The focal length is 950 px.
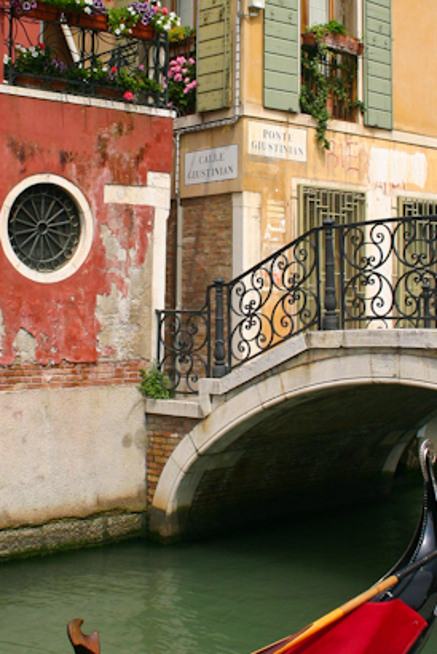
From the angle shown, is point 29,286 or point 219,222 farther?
point 219,222

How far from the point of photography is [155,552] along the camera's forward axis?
8.37 m

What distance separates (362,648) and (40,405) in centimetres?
444

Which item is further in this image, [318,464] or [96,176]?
[318,464]

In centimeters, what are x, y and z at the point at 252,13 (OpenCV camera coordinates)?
(33, -304, 902)

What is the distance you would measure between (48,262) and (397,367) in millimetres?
3128

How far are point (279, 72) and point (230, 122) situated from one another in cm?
74

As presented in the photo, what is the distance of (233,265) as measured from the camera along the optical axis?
29.8 ft

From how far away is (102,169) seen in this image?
8229mm

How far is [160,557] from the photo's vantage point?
325 inches

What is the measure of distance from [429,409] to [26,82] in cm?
526

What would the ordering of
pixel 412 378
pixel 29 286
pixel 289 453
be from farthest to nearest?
pixel 289 453
pixel 29 286
pixel 412 378

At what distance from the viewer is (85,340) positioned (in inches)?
321

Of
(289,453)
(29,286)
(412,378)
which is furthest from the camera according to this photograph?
(289,453)

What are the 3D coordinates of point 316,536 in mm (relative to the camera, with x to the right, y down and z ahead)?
(934, 1986, 9283)

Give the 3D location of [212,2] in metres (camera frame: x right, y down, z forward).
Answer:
(-0.05, -3.24, 9.27)

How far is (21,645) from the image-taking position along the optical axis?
626 centimetres

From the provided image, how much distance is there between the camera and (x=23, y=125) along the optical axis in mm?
7726

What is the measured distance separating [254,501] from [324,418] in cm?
124

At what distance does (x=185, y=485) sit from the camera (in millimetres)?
8487

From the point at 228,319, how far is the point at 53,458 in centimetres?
185

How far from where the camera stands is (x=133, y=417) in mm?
8469

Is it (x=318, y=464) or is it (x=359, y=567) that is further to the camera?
(x=318, y=464)
